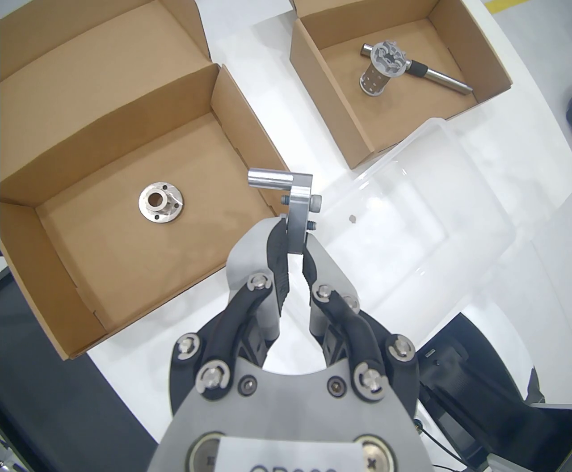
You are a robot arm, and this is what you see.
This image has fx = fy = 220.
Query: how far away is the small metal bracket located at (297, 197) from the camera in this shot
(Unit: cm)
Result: 12.7 centimetres
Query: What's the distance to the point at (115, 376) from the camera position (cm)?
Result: 28.0 centimetres
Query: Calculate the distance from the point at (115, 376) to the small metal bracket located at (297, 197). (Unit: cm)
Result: 35.8 centimetres
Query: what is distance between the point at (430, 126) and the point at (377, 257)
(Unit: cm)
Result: 19.6 centimetres
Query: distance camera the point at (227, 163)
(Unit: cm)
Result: 31.4 centimetres
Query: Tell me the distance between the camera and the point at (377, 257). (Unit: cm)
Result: 34.5 centimetres
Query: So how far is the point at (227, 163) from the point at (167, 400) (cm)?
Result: 34.7 centimetres
